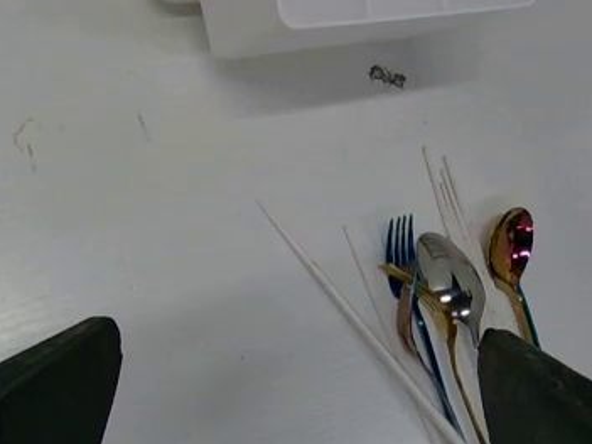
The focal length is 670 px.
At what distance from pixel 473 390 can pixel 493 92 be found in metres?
0.22

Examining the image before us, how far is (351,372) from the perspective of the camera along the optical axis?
1.359 feet

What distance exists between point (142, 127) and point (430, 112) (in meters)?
0.20

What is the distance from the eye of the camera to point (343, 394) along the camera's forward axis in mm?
409

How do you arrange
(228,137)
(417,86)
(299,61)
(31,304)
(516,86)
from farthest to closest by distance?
(516,86) → (417,86) → (299,61) → (228,137) → (31,304)

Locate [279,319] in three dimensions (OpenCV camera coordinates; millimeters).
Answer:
(-10, 60, 403)

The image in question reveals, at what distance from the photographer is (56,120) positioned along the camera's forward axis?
377mm

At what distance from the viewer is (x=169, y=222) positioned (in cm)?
39.0

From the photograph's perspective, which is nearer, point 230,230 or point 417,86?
point 230,230

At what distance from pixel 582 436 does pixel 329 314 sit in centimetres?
33.3

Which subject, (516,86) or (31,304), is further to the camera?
(516,86)

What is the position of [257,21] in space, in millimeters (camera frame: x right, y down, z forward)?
(-18, -93, 315)

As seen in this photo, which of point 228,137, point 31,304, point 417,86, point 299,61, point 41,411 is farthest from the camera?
point 417,86

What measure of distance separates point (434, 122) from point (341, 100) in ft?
0.24

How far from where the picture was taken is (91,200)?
37.6 cm

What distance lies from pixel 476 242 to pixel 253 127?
17.9 cm

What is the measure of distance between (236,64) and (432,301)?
0.20 meters

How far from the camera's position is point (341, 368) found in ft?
1.35

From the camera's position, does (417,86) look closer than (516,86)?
Yes

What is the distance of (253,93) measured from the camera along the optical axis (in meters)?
0.43

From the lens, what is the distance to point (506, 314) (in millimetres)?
467

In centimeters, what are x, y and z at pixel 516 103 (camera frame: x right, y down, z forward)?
(17.0, -9.1, 50.8)

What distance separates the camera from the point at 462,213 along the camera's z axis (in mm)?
470
